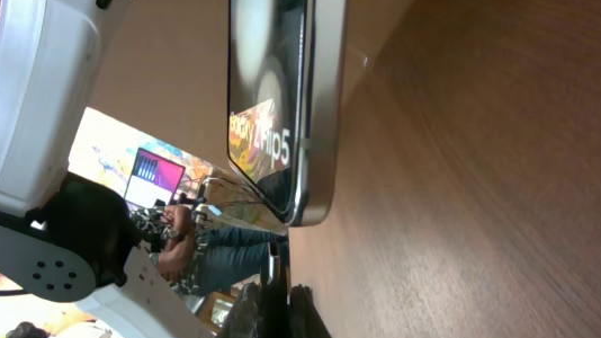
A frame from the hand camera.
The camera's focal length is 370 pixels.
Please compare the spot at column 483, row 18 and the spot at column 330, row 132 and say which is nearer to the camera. the spot at column 330, row 132
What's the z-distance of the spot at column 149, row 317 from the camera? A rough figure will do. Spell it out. three hundred forty-four millimetres
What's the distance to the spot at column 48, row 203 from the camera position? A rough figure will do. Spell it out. two hundred eighty-five millimetres
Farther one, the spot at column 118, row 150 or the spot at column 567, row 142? the spot at column 118, row 150
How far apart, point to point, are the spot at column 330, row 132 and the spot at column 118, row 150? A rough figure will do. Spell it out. two thousand three hundred thirty-six millimetres
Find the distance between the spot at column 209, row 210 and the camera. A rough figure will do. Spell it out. one thousand nine hundred ninety-eight millimetres
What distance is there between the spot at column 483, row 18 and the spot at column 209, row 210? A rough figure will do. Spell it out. one thousand seven hundred thirty millimetres
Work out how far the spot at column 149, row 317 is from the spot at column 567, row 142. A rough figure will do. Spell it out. four hundred ten millimetres
